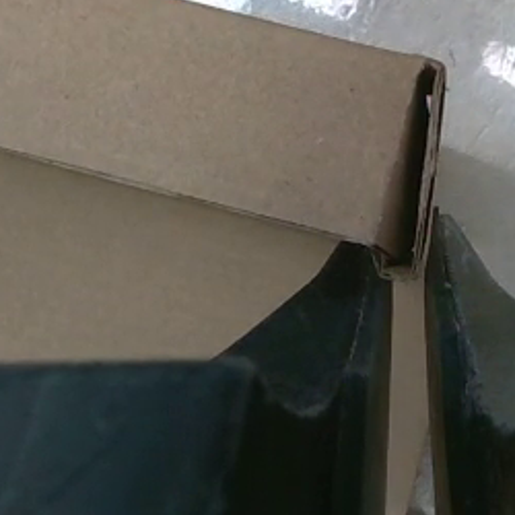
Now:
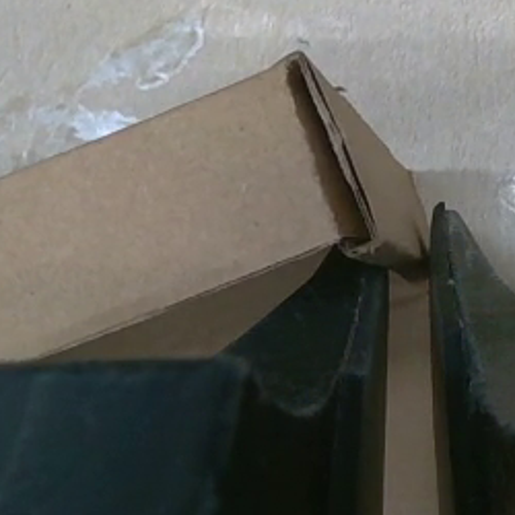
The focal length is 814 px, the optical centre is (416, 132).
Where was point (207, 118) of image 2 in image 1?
moved
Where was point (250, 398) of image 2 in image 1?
on the gripper
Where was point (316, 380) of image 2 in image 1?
on the gripper
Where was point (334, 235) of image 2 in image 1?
moved
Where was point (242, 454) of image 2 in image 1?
on the gripper
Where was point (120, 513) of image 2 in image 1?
on the gripper
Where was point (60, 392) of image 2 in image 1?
on the gripper
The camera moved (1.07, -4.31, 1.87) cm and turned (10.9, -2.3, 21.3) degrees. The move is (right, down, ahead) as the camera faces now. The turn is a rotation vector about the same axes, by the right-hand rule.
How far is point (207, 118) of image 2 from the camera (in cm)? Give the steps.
In image 1: it moved, so can't triangulate
Depth ≈ 9.8 cm
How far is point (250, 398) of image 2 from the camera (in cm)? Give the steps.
In image 1: it moves with the camera, so can't triangulate
Depth ≈ 3.6 cm
